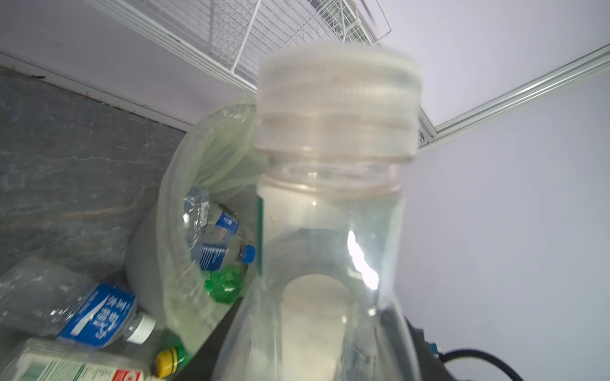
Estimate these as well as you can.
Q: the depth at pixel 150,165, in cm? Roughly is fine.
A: 41 centimeters
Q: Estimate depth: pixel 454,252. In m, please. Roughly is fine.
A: 0.61 meters
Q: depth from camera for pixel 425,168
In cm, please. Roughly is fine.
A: 68 centimeters
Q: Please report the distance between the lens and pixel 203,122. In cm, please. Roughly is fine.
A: 20 centimeters
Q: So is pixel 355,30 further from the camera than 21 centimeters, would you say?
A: yes
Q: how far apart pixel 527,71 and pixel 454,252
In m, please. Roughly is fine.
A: 0.45 meters
